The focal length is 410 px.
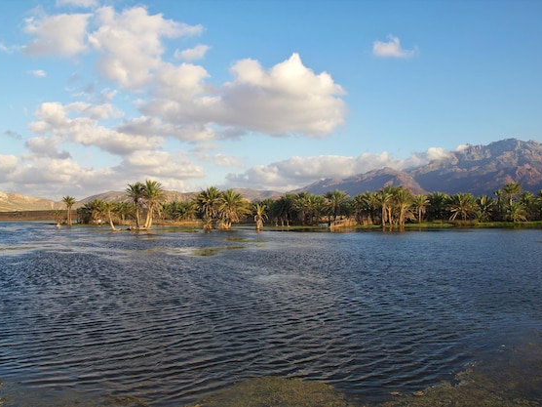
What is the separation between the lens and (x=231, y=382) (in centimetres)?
926

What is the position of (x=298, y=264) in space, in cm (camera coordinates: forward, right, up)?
(3202, 216, -473)

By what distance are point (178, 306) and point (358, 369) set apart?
9.12 m

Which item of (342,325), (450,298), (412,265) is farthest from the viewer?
(412,265)

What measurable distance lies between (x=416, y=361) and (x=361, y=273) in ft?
53.1

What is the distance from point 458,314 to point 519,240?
4555 centimetres

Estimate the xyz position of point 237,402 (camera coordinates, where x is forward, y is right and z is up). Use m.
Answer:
(8.16, -0.67, -3.96)

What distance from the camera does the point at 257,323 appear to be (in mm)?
14328

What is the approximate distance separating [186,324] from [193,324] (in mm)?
239

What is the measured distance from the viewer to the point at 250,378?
9499 millimetres

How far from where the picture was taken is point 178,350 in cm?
1141

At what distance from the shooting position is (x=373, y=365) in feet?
33.9

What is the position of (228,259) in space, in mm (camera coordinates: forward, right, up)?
(34636, -3587, -4718)

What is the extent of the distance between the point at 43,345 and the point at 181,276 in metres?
13.4

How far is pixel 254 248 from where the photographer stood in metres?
45.4

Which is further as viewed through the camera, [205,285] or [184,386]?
[205,285]

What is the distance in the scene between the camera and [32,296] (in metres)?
18.9

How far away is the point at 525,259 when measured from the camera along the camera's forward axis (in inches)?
1317

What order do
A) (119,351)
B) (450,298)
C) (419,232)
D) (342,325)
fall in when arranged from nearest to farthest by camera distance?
1. (119,351)
2. (342,325)
3. (450,298)
4. (419,232)

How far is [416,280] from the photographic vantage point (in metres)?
23.8

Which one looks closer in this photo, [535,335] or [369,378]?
[369,378]

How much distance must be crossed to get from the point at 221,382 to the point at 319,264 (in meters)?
22.6

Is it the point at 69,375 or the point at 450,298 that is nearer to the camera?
the point at 69,375
